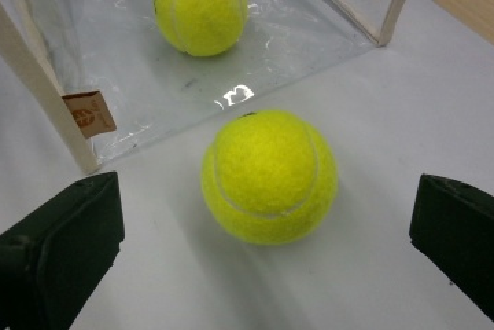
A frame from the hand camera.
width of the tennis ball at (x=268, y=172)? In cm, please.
6.0
